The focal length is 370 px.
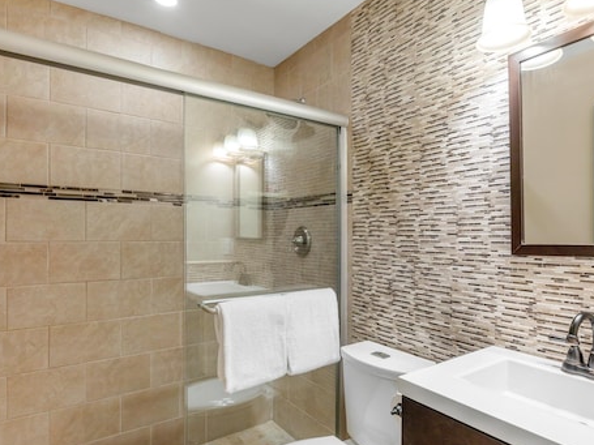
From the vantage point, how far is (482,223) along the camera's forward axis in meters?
1.30

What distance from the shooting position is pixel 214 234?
1564 mm

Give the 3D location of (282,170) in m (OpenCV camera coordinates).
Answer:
(-0.06, -0.24, 1.76)

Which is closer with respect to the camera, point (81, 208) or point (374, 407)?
point (374, 407)

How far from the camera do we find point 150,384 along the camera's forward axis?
7.03 feet

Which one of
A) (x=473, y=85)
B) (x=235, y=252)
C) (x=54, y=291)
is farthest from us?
(x=54, y=291)

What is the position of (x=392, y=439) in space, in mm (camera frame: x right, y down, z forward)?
(368, 830, 1362)

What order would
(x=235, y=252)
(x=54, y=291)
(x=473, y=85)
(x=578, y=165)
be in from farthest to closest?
1. (x=54, y=291)
2. (x=235, y=252)
3. (x=473, y=85)
4. (x=578, y=165)

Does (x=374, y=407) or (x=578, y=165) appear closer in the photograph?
(x=578, y=165)

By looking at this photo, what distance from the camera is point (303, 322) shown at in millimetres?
1668

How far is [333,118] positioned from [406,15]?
1.80 feet

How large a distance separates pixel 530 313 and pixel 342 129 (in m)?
1.25

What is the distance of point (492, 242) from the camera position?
1263 millimetres

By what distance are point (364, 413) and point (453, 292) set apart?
23.5 inches

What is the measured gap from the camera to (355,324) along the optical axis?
1869 millimetres

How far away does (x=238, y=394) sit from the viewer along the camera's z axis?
1667 millimetres

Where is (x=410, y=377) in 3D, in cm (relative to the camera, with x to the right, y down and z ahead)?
(33, 44, 102)

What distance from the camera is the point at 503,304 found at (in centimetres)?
123

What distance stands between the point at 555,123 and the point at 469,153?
29cm

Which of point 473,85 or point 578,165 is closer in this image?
point 578,165

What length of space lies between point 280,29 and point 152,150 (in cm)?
100

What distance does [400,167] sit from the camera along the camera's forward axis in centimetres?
164

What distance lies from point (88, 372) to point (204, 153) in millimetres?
1341
